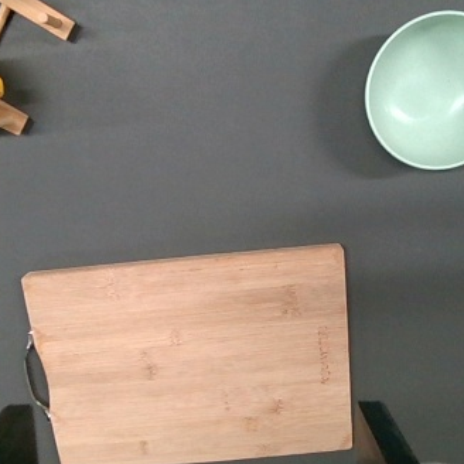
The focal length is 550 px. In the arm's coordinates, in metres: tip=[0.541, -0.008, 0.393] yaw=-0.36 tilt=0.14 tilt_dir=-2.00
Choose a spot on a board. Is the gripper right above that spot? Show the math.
Board: pixel (193, 352)
Spot straight below the gripper: (225, 202)
Offset right in the picture ≈ -0.037 m
Offset up in the picture ≈ -0.158 m
Picture right, in the arm's axes = (cos(yaw), sin(yaw)) = (cos(-0.36), sin(-0.36)) = (0.936, -0.352)
Picture up, in the arm's axes = (-sin(yaw), cos(yaw)) = (0.352, 0.936)
Move = offset right × picture right + offset up × picture up = -0.037 × (0.936, -0.352) + (-0.158) × (0.352, 0.936) = (-0.090, -0.135) m
Target = tip + move = (0.541, -0.008) + (-0.090, -0.135) = (0.451, -0.143) m
Distance to move = √((-0.090)² + (-0.135)²) = 0.162 m
Lined up (within 0.02 m)? 0.162 ≥ 0.02, so no
